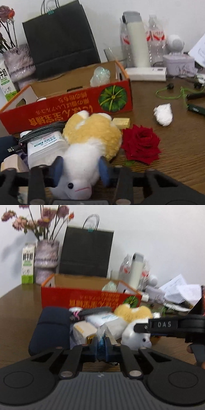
Out of the spot at pixel 158,46 and the red box @ 65,109, closest to the camera is the red box @ 65,109.
From the viewpoint of this photo, the spot at pixel 71,113 is 0.309m away.
When the spot at pixel 165,17 and the spot at pixel 107,92 are compared by camera distance, the farther is the spot at pixel 165,17.
Of the spot at pixel 137,8 and the spot at pixel 66,107, the more distant from the viewpoint is the spot at pixel 137,8.
